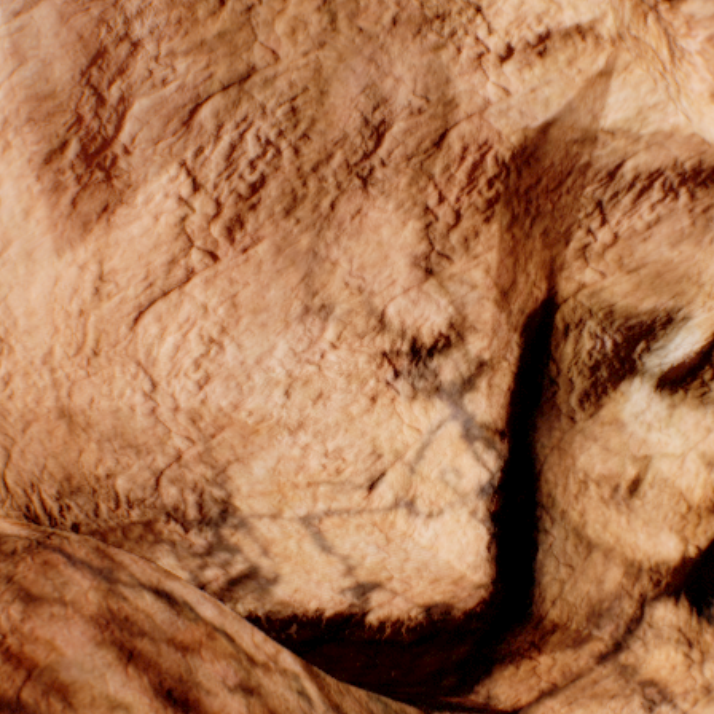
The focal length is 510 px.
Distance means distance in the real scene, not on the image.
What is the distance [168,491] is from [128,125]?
63.3 inches

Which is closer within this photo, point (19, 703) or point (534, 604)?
point (19, 703)

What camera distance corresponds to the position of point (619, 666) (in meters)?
2.69

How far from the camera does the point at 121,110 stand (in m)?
2.28

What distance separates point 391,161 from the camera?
2.44 meters

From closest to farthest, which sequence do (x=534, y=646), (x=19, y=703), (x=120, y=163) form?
1. (x=19, y=703)
2. (x=120, y=163)
3. (x=534, y=646)

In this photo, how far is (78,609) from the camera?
229 cm

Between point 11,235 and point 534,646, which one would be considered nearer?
point 11,235

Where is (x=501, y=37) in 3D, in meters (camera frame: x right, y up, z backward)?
(0.71, 1.52, -2.58)

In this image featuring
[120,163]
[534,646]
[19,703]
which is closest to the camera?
[19,703]

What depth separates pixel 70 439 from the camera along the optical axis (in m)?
2.55

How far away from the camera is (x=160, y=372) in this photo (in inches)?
93.3

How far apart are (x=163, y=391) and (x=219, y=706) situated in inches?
57.2

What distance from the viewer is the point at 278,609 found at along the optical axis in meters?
2.74

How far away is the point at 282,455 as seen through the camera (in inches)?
92.7

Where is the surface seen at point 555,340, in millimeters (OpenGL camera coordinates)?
(1124, 87, -2789)

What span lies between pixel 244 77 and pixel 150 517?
207cm

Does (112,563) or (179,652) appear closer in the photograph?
(179,652)

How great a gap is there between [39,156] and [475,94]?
6.24 ft

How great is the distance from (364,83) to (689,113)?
1.72 m

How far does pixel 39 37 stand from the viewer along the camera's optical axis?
7.20 feet

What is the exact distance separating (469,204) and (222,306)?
4.11ft

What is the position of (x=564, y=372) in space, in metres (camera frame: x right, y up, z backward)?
(1.20, -0.09, -2.81)
